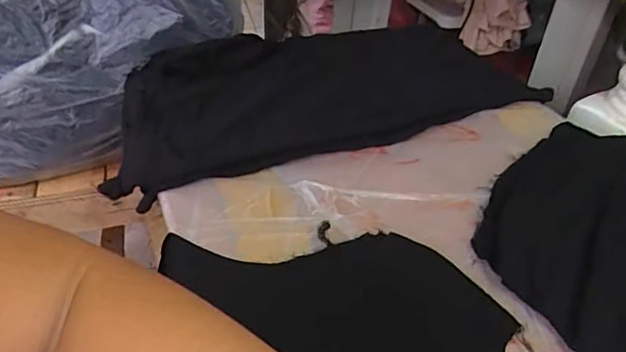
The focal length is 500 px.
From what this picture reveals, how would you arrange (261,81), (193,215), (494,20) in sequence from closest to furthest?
(193,215), (261,81), (494,20)

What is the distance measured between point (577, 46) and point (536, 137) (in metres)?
0.539

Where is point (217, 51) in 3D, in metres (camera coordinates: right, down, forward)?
(-0.132, -0.172, 0.693)

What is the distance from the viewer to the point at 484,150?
22.01 inches

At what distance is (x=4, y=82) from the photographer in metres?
0.659

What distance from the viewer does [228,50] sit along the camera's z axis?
696 millimetres

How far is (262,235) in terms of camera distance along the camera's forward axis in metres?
0.443

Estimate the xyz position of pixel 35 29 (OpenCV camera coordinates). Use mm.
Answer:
(-364, -192, 658)

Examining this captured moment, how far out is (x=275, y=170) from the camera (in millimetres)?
518

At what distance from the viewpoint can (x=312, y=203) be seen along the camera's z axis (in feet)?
1.576

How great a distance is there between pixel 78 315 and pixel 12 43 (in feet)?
1.873

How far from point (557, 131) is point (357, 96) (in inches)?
9.62

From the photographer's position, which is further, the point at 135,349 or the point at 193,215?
the point at 193,215

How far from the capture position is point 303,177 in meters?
0.506

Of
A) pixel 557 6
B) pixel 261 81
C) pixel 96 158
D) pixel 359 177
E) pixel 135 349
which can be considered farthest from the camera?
pixel 557 6

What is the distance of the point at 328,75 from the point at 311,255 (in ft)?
1.079

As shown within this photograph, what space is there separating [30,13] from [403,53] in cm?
49.8

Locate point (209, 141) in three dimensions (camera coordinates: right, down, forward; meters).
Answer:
(-0.111, -0.037, 0.533)

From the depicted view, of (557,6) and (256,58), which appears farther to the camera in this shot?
(557,6)

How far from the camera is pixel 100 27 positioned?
68.9cm

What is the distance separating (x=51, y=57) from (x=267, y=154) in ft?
1.216

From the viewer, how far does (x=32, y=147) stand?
71.8cm
